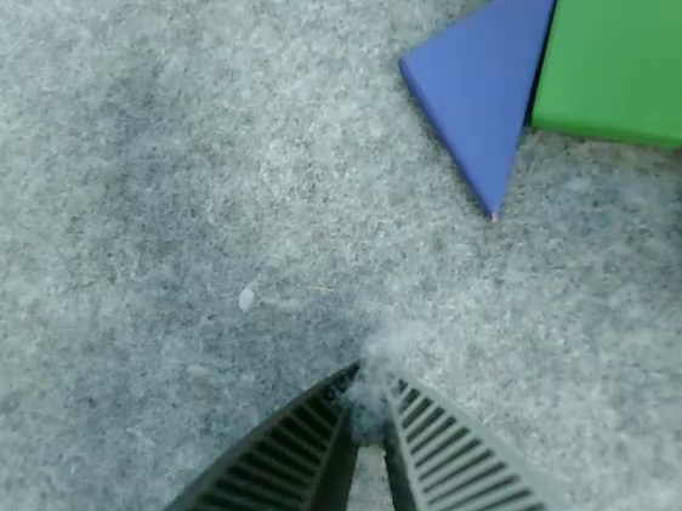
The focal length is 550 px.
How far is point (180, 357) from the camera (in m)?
0.149
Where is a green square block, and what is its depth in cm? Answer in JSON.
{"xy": [625, 67], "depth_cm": 12.8}
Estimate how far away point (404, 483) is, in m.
0.096
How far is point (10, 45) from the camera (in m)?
0.173
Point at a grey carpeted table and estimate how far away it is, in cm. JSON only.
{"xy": [183, 182], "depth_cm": 15.5}
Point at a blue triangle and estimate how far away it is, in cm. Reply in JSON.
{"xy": [486, 91], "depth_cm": 13.4}
